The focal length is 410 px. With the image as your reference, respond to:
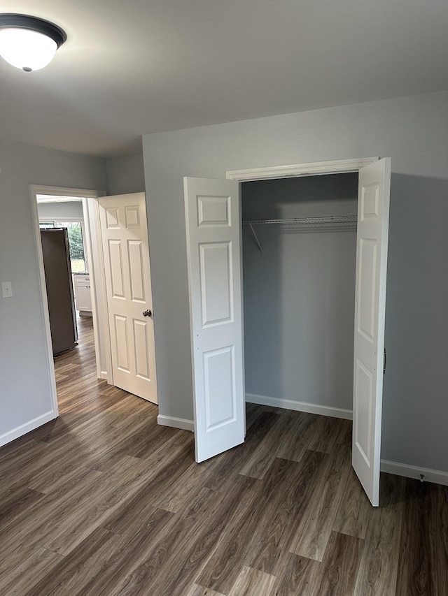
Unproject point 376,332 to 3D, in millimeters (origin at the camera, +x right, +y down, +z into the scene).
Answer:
(863, 195, 2314)

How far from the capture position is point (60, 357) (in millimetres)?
5750

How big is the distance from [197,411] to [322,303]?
1474mm

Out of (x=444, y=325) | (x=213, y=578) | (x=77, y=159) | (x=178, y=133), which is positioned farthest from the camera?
(x=77, y=159)

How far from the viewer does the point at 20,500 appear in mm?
2730

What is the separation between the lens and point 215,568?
214cm

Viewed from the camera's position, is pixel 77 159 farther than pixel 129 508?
Yes

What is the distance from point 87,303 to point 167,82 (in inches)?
258

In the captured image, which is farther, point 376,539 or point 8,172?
point 8,172

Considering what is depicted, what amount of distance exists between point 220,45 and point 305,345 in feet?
8.78

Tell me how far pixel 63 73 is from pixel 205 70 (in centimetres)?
67

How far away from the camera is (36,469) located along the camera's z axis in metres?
3.07

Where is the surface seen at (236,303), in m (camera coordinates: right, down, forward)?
(0.09, 0.04, 3.10)

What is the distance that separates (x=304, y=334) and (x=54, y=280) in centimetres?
381

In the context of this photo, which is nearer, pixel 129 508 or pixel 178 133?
pixel 129 508

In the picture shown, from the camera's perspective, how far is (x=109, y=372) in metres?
4.62

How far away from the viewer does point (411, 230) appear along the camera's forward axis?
8.41ft

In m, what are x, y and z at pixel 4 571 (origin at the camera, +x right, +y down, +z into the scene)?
(-1.16, 1.45, 2.16)

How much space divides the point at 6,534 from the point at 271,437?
199 cm

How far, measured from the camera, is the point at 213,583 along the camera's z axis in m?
2.05

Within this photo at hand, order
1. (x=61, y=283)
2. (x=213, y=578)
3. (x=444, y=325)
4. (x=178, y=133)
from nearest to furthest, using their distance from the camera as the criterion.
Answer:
(x=213, y=578) < (x=444, y=325) < (x=178, y=133) < (x=61, y=283)

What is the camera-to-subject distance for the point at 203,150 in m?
3.16

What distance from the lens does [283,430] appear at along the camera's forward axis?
11.6 ft
